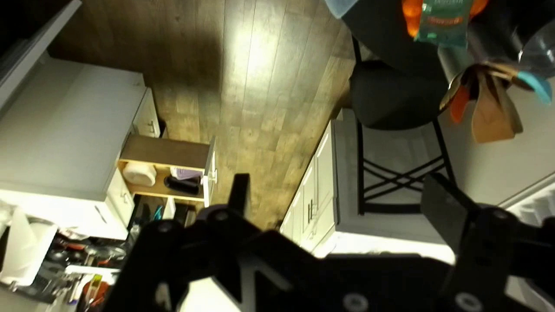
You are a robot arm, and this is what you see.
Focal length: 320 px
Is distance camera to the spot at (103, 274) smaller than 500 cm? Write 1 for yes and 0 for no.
1
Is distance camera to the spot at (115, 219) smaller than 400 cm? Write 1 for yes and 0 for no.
1
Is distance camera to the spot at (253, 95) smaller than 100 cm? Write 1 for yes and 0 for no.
0
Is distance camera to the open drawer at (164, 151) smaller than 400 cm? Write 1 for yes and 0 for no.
1
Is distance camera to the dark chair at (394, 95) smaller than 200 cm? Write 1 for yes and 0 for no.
1
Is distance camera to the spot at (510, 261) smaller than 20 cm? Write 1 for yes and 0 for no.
1
